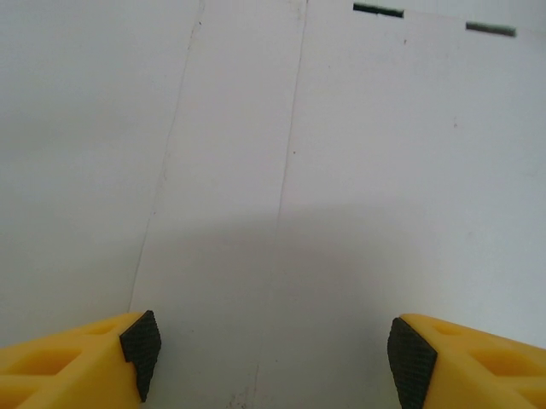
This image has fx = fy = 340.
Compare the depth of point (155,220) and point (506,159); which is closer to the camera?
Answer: Closer: point (155,220)
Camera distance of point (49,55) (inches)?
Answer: About 4.3 inches.
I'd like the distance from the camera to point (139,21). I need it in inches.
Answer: I'd say 4.8 inches.
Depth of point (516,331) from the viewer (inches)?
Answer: 4.1 inches or so.
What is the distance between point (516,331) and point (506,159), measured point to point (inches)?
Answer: Just about 2.3 inches.
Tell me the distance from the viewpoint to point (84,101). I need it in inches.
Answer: Around 4.2 inches.
